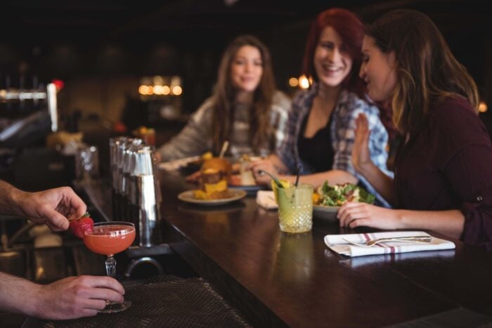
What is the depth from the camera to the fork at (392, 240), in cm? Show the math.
Edge pixels: (346, 242), (431, 240)
Physical size parallel to the image plane ~ 26.0 cm
Size in pixels = sqrt((431 - 346)**2 + (242 - 240)**2) = 85 px
Focal length ~ 600 px
Distance = focal length * physical size / size in pixels = 600 * 26.0 / 85 = 183.5 cm
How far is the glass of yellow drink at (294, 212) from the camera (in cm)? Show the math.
Edge pixels: (293, 185), (293, 233)
Physical size parallel to the image plane ~ 16.6 cm
Size in pixels = 233 - 185 = 48 px
Distance = focal length * physical size / size in pixels = 600 * 16.6 / 48 = 207.5 cm
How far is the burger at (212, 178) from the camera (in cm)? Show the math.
Edge pixels: (213, 157), (213, 199)
Physical size parallel to the image plane ~ 18.4 cm
Size in pixels = 199 - 157 = 42 px
Distance = focal length * physical size / size in pixels = 600 * 18.4 / 42 = 262.9 cm
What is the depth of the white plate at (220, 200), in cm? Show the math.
Edge pixels: (177, 198), (246, 195)
Physical size parallel to the image plane ~ 30.2 cm
Size in pixels = sqrt((246 - 177)**2 + (198 - 195)**2) = 69 px
Distance = focal length * physical size / size in pixels = 600 * 30.2 / 69 = 262.6 cm
